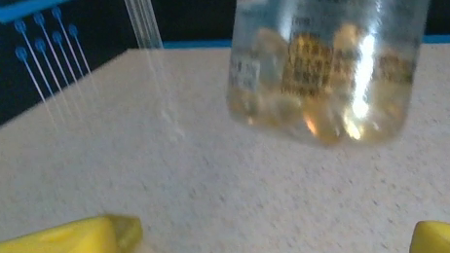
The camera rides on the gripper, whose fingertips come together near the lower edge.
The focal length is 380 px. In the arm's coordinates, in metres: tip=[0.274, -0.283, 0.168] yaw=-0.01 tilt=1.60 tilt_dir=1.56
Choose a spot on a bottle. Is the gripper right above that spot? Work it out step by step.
Bottle: pixel (324, 16)
Spot straight below the gripper: below the image
Offset right in the image ~ 0.022 m
Offset up in the image ~ 0.012 m
Image right, in the arm's axes = (cos(yaw), sin(yaw)) = (cos(-0.01), sin(-0.01)) = (1.000, -0.010)
Image up, in the arm's axes = (-sin(yaw), cos(yaw)) = (0.010, 1.000)
Move = offset right * image right + offset up * image up = 0.022 * (1.000, -0.010) + 0.012 * (0.010, 1.000) = (0.022, 0.012) m
New position = tip + move = (0.274, -0.283) + (0.022, 0.012) = (0.296, -0.271) m
Distance to move = sqrt(0.022**2 + 0.012**2) = 0.025 m
Lined up (within 0.02 m)? 0.025 >= 0.02, so no
